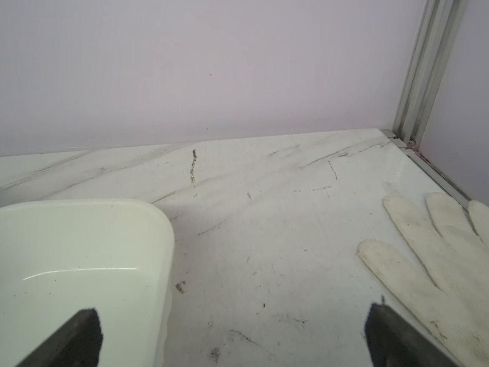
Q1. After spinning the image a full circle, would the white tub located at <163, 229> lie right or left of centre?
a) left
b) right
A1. a)

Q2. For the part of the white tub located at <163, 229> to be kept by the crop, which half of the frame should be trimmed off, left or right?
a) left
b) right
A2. b)

